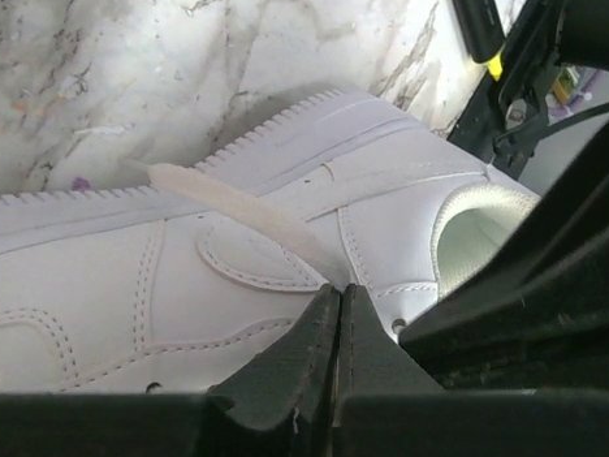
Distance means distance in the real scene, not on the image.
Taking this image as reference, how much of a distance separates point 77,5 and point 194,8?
41 millimetres

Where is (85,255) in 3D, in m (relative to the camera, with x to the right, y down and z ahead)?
(-0.056, 0.007, 0.154)

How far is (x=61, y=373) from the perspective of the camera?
13.4cm

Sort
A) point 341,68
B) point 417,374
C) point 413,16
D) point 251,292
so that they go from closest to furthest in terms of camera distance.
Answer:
point 417,374 → point 251,292 → point 341,68 → point 413,16

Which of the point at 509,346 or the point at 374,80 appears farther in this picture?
the point at 374,80

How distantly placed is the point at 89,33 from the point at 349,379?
14.9 centimetres

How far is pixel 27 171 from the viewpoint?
0.187m

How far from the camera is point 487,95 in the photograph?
37.8cm

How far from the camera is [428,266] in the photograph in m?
0.166

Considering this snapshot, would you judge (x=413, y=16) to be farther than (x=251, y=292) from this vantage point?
Yes

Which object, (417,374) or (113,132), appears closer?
(417,374)

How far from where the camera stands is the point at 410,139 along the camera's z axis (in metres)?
0.219

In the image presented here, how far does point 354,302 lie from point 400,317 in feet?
0.109

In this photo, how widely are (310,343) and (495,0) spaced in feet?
0.948

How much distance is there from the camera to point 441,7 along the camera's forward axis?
0.308 m

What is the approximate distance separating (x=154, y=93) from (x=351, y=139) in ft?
0.240

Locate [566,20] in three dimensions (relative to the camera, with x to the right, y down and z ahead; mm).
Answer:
(189, -151, 386)

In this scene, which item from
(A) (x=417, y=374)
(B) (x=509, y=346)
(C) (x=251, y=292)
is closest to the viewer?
(A) (x=417, y=374)

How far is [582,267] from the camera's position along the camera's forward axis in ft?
0.289

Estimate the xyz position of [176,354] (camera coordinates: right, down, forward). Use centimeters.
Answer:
(-3.0, 3.0, 14.0)

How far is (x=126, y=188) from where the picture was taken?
0.213 meters

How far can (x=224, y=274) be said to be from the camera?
154 millimetres

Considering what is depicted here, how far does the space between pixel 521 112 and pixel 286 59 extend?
0.239 meters
